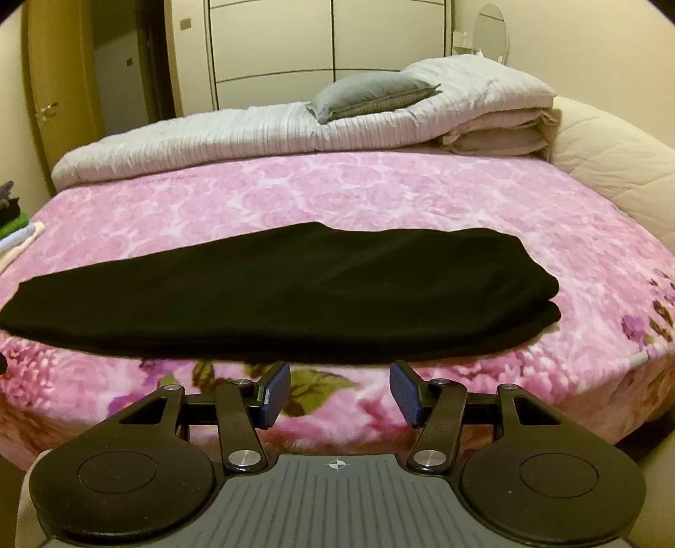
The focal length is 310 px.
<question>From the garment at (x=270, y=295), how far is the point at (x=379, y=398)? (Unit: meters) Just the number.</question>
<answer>0.160</answer>
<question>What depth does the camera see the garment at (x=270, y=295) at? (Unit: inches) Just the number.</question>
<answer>13.2</answer>
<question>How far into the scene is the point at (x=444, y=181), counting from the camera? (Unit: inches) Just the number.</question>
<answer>26.7</answer>
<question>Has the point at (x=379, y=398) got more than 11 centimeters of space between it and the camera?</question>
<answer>Yes.</answer>
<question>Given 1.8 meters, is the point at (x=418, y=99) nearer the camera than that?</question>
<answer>Yes.</answer>
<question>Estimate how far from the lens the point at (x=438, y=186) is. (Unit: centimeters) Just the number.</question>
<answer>65.3</answer>
